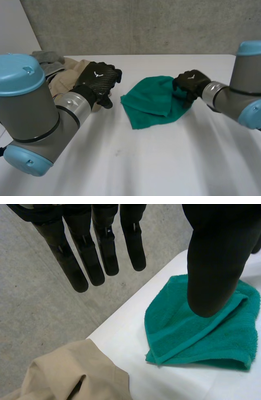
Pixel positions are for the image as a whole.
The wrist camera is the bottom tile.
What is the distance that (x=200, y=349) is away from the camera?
27.7 centimetres

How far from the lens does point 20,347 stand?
56.1cm

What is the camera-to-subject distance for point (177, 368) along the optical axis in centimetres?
28.4

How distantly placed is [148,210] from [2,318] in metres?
0.779

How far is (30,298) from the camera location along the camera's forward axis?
1.868 feet

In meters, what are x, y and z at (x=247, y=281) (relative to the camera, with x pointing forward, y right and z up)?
(0.375, 0.274, 0.053)

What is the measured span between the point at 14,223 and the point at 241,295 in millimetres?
692

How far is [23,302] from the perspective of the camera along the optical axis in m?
0.558

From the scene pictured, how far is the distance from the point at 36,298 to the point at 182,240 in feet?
2.698

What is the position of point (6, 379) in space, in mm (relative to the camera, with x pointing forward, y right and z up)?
(547, -429, -265)

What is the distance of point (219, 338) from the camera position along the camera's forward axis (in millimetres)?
273

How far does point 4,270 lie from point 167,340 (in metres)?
0.564

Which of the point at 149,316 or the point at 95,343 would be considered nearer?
the point at 149,316

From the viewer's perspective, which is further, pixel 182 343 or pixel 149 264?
pixel 149 264

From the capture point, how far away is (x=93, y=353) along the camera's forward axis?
35.6 cm

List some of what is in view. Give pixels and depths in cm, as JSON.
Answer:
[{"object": "beige garment", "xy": [69, 375], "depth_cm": 22.2}, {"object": "green towel", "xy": [196, 339], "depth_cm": 29.7}]

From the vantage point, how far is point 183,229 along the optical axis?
0.941 meters

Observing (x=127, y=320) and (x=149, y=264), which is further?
(x=149, y=264)
